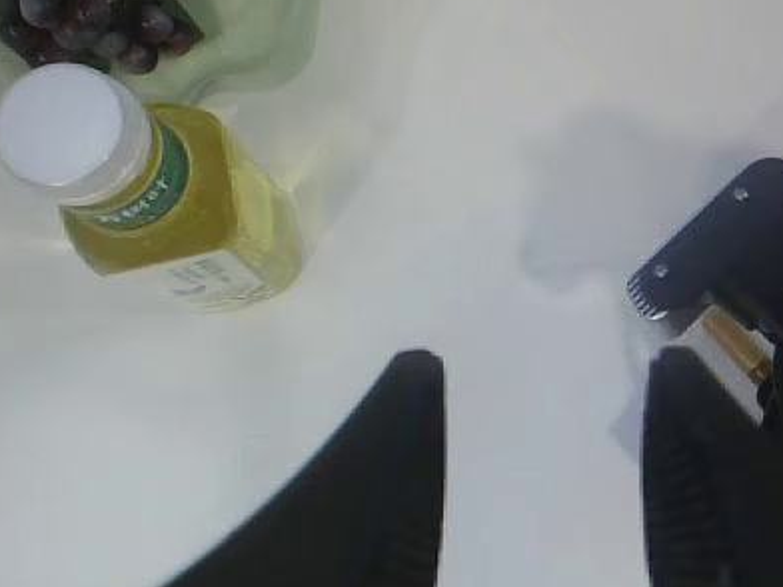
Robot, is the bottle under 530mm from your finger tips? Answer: yes
